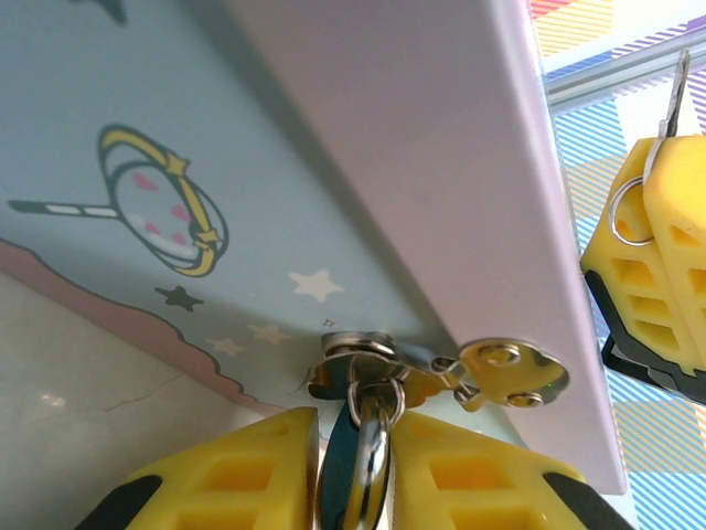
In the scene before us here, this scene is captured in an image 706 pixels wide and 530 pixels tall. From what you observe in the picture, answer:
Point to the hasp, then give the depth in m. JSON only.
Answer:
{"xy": [485, 373], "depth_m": 0.058}

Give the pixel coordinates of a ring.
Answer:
(627,210)

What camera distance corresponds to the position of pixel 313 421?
0.274 feet

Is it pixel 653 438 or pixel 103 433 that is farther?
pixel 653 438

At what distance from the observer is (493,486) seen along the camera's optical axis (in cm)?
6.6

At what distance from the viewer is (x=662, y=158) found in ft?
0.294

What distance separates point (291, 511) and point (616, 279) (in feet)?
0.339

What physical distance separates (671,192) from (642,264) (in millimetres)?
27

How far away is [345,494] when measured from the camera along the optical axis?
0.223 ft

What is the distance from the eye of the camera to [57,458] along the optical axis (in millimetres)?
66

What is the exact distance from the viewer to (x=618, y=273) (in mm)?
114

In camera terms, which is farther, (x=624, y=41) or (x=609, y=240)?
(x=624, y=41)

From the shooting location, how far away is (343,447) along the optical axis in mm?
70

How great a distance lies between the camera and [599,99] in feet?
2.191

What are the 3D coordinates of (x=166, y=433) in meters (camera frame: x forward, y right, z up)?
(0.083, -0.035, -0.032)

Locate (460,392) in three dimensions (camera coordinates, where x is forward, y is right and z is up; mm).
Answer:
(64, 17, -19)

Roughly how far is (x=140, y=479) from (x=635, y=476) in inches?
27.00

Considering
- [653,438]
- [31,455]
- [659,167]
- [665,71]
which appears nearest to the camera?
[31,455]

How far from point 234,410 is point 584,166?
71.6 centimetres
